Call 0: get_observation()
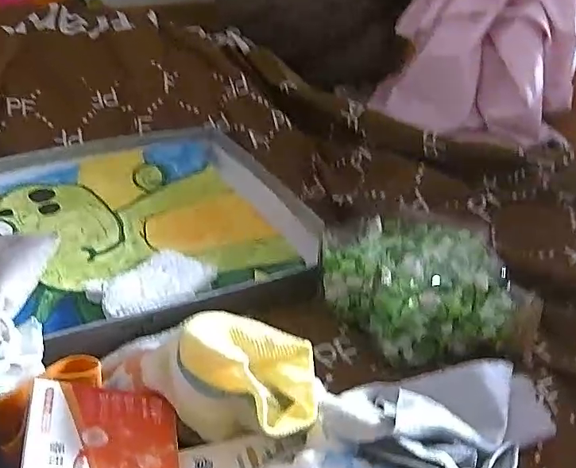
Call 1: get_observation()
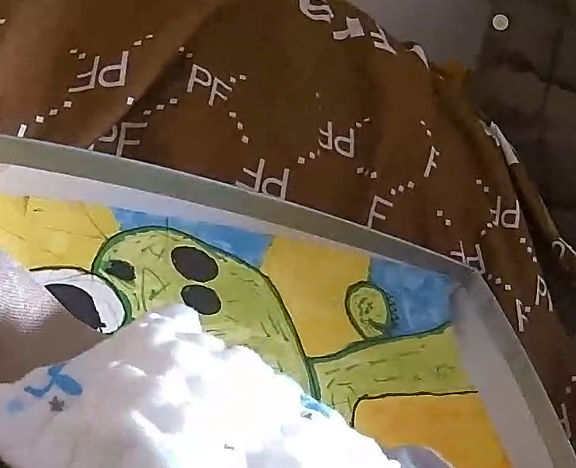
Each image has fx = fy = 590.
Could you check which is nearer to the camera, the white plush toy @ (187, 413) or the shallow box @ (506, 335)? white plush toy
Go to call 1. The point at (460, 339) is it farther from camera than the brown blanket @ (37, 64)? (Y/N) Y
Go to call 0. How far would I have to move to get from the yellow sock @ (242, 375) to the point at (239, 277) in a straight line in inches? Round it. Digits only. 8
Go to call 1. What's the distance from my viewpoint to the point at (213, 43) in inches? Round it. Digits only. 15
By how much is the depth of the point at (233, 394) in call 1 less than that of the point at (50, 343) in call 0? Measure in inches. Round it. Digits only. 8
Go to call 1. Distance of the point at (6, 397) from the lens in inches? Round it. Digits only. 5
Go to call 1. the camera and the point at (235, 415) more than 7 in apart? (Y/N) N
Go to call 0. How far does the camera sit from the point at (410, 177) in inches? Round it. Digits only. 22
